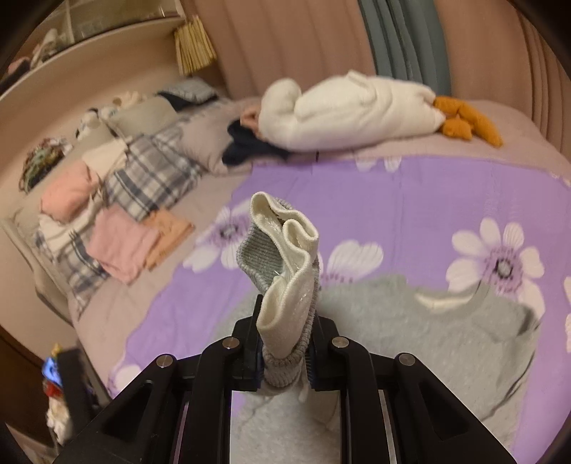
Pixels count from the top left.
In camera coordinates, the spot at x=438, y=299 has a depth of 10.4 inches.
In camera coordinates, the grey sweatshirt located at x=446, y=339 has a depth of 8.6 inches.
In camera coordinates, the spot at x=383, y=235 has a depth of 15.3 inches.
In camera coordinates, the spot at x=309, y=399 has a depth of 8.8 inches.
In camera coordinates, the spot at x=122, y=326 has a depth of 15.6 inches.
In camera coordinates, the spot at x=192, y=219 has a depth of 25.1 inches.
